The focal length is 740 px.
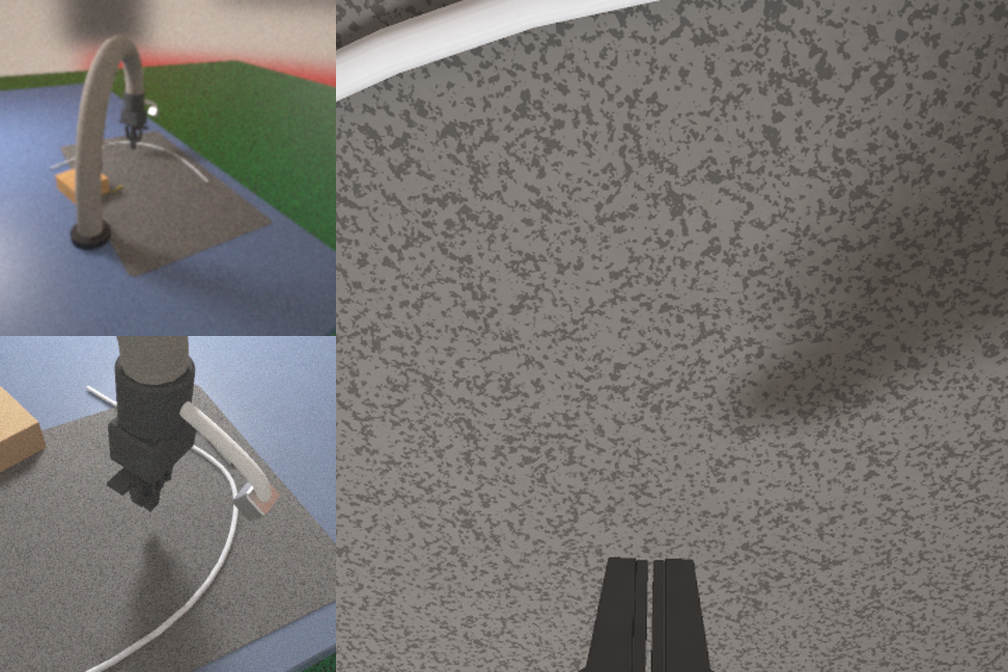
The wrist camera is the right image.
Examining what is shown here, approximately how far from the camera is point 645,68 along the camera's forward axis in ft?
0.359

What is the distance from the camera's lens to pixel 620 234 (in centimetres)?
12.5

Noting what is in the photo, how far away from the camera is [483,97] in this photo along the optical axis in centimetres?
11.1

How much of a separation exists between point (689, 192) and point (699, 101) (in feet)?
0.049

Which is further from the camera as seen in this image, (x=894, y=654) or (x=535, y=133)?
(x=894, y=654)

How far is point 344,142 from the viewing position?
11.5cm

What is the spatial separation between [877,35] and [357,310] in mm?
99

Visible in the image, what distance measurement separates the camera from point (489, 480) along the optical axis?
15.9 centimetres

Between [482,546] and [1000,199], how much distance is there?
0.131m

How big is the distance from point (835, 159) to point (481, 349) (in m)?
0.072

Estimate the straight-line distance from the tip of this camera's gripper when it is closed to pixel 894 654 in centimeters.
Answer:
9.8

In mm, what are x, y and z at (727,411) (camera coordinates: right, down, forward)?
(11, 15, 148)

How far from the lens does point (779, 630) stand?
19.2 cm

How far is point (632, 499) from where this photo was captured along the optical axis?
0.534 feet

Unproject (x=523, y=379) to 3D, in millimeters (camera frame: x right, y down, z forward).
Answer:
(-29, 9, 143)

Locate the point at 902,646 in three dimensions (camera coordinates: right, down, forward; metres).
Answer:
(0.061, 0.082, 0.196)

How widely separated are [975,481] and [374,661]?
16.1 cm

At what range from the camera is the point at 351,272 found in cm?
12.8

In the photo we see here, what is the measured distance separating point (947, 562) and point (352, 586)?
144 mm

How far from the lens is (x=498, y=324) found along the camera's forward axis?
135 millimetres

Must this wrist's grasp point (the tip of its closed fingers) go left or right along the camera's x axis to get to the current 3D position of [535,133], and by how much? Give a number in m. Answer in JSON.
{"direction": "left", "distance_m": 0.017}
